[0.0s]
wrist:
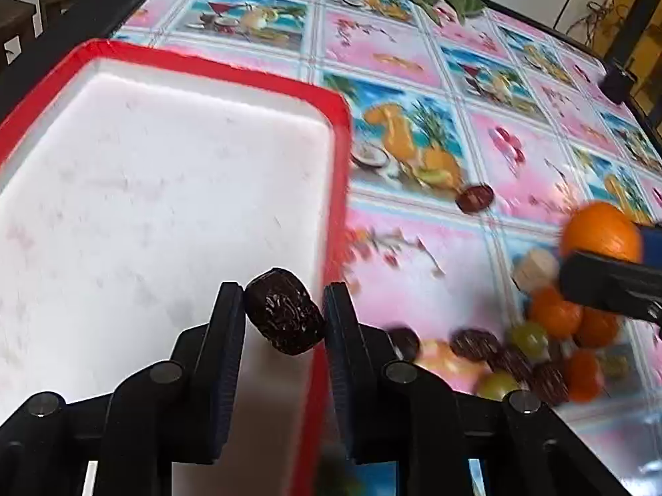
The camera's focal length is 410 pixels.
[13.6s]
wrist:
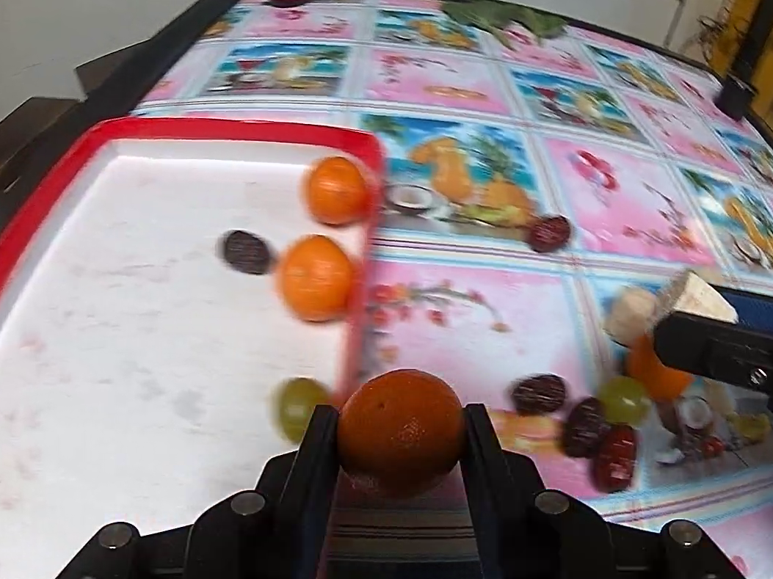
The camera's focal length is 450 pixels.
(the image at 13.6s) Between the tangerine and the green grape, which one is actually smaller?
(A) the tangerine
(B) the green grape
(B)
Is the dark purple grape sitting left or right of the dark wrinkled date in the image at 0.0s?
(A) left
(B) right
(B)
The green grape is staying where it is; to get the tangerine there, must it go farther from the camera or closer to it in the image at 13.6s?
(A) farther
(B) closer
(A)
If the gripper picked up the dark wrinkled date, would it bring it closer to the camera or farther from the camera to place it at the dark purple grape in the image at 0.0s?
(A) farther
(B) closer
(A)
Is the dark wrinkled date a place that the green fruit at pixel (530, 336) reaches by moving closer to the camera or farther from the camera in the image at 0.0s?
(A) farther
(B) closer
(B)
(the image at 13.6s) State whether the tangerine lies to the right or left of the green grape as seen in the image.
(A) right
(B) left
(B)
